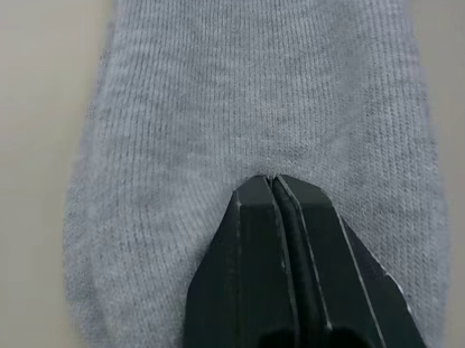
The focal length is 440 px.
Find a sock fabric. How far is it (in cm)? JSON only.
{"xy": [261, 55], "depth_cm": 10.9}
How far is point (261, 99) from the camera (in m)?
0.105
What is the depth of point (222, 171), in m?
0.097
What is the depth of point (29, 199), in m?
0.097
